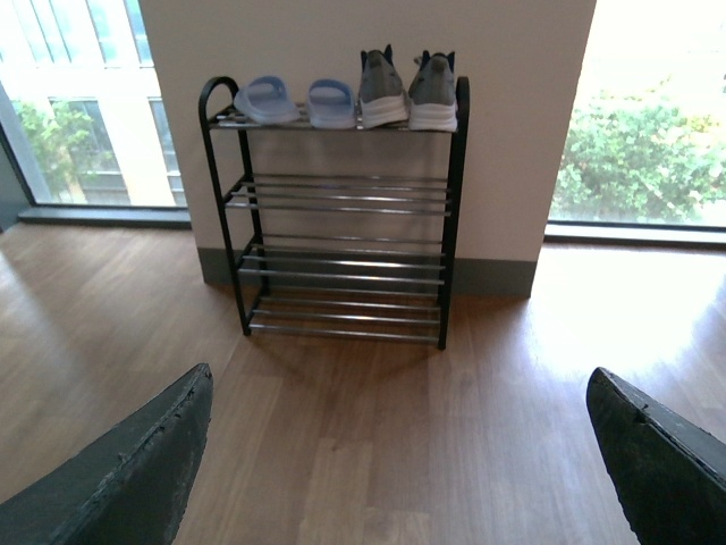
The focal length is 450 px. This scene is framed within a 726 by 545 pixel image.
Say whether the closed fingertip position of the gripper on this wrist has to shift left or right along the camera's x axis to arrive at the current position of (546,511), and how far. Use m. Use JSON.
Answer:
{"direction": "right", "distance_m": 0.296}

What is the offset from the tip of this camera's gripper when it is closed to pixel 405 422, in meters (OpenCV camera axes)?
(0.076, 0.266, 0.799)

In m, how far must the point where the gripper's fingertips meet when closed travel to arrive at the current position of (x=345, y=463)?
0.791

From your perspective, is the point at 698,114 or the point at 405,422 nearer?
the point at 405,422

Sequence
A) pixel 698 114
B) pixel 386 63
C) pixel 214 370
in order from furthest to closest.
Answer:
pixel 698 114 → pixel 214 370 → pixel 386 63

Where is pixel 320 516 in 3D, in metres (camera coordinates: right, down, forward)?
(-0.071, 0.395, 0.745)

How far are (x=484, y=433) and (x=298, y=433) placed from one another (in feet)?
1.190

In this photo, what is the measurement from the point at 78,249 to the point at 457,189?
1.327m

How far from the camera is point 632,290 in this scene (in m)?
1.288

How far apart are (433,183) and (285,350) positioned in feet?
1.830

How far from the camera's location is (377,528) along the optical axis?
0.726 meters

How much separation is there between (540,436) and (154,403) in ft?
3.016

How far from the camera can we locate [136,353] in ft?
3.610

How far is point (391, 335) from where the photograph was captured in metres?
1.103

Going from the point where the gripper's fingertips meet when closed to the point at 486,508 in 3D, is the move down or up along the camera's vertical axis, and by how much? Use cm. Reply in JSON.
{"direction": "down", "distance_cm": 36.3}

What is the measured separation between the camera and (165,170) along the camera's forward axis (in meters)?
1.665

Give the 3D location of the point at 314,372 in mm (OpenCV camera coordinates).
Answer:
(-109, 214, 1019)

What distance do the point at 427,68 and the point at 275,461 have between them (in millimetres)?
769

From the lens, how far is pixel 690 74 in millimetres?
1278

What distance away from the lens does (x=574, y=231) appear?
151.7 centimetres

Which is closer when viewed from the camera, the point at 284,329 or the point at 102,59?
the point at 284,329

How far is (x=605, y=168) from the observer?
4.711 ft

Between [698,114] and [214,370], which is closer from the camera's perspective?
[214,370]

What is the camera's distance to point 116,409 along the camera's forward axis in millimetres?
955

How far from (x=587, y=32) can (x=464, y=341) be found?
71.7 cm

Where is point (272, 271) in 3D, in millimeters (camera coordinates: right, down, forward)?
(-250, -17, 1252)

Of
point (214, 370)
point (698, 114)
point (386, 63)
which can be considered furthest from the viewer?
point (698, 114)
